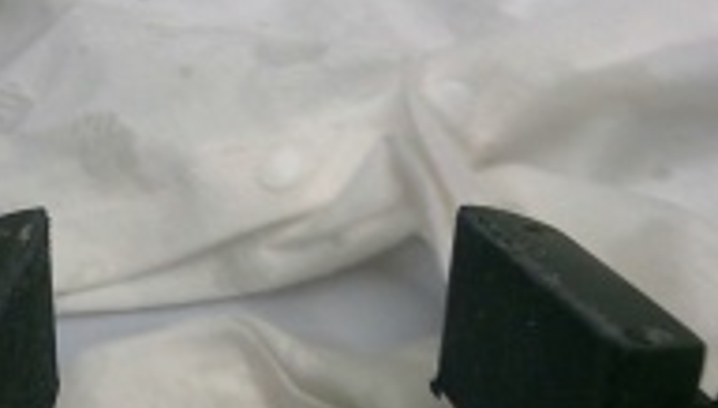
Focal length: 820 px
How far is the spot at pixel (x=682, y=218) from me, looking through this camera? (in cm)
About 14.9 centimeters.
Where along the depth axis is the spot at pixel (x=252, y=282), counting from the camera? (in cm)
About 16.1 centimeters.
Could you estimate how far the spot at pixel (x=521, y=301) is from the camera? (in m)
About 0.092 meters.
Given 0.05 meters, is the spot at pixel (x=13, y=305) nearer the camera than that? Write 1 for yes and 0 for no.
0
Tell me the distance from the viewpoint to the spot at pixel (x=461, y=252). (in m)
About 0.106 meters.
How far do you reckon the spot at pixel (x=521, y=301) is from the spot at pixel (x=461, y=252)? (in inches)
About 0.6 inches.
